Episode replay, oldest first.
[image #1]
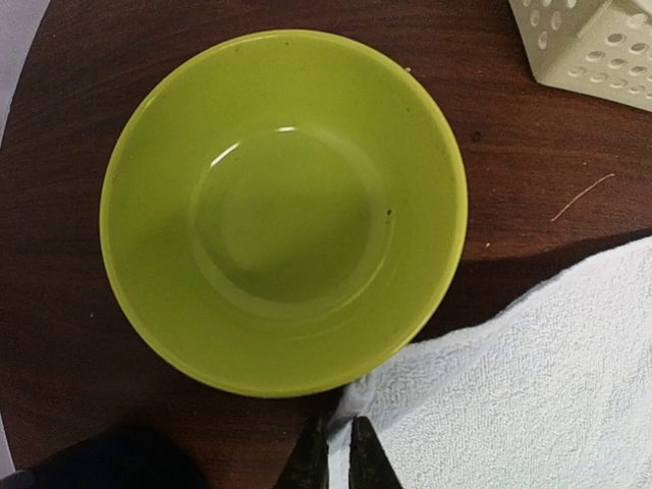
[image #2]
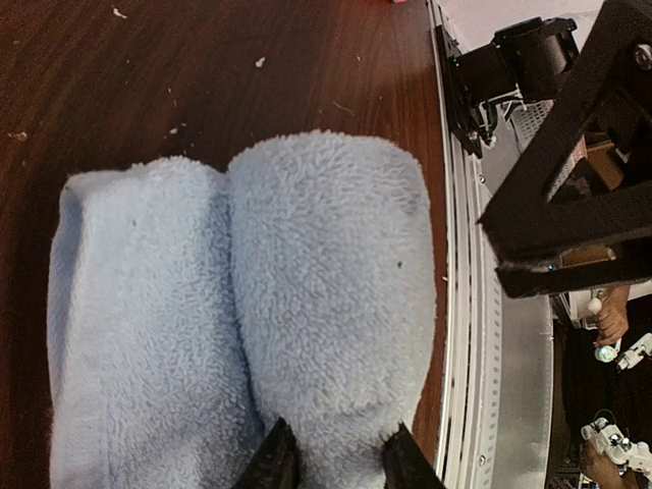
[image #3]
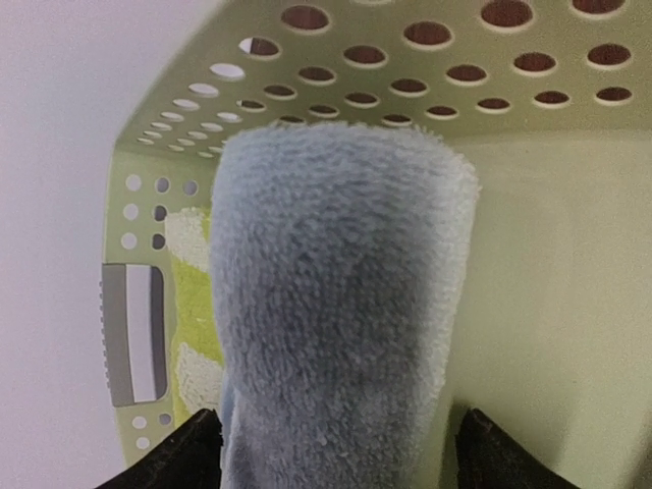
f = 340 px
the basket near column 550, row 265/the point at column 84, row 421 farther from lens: the point at column 84, row 421
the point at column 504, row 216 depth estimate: 0.089 meters
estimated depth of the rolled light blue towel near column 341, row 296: 0.070 meters
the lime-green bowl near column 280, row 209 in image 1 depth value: 0.135 meters
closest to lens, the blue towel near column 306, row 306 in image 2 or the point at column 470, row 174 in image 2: the blue towel near column 306, row 306 in image 2
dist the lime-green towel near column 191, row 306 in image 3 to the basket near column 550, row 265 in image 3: 0.118 meters
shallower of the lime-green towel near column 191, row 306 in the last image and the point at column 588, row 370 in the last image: the point at column 588, row 370 in the last image
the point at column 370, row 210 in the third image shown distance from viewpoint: 0.067 meters
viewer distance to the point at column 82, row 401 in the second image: 0.062 meters
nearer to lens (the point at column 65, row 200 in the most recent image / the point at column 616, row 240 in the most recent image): the point at column 616, row 240 in the most recent image
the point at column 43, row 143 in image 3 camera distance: 0.154 meters
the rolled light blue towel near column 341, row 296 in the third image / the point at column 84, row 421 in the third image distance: 0.239 meters
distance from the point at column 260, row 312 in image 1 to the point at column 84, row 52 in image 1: 0.211 meters
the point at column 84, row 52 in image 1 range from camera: 0.158 meters
